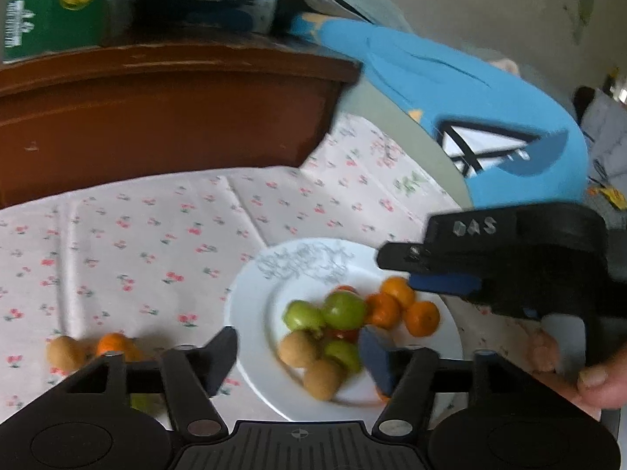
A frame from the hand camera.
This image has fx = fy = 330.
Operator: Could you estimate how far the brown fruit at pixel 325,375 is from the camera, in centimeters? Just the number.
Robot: 21.0
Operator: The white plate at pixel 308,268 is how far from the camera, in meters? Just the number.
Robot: 0.313
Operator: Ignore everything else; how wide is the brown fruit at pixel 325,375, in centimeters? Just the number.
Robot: 2.6
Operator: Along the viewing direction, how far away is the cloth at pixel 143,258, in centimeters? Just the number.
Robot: 28.0
